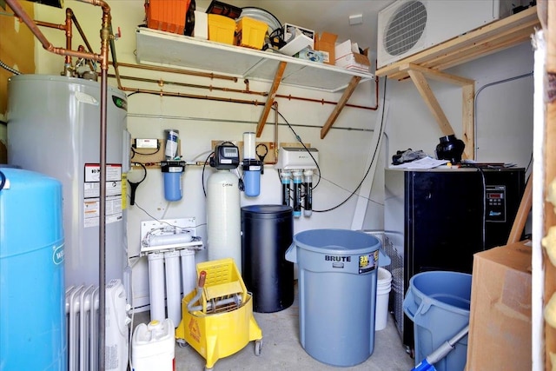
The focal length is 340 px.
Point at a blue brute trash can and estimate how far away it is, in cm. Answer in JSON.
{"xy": [336, 294], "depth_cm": 211.2}
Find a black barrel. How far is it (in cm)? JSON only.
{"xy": [268, 255], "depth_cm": 283.6}
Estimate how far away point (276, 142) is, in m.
3.402
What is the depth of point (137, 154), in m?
2.848
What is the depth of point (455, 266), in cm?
224.0
